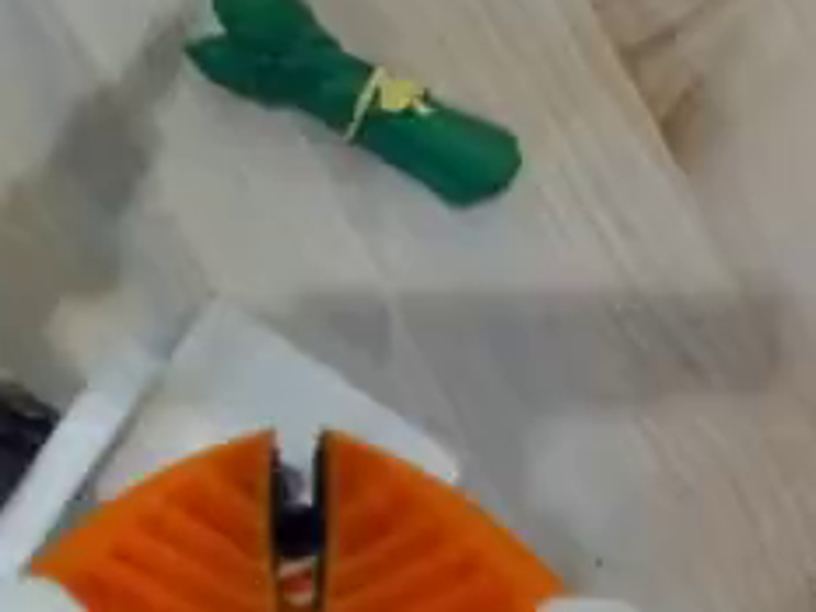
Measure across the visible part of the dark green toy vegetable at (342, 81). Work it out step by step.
True span ≈ 9.7 cm
Opposite edges: (211, 9), (514, 177)
Span in the image = √((514 - 211)² + (177 - 9)²) = 346 px
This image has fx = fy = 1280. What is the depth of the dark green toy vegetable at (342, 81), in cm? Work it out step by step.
Distance = focal length × true span / span in the image = 1280 × 9.7 / 346 = 35.9 cm
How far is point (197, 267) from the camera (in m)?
0.388
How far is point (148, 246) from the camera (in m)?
0.389
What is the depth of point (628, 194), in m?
0.378
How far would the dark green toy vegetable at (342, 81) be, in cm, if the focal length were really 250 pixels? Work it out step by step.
Distance = focal length × true span / span in the image = 250 × 9.7 / 346 = 7.0 cm
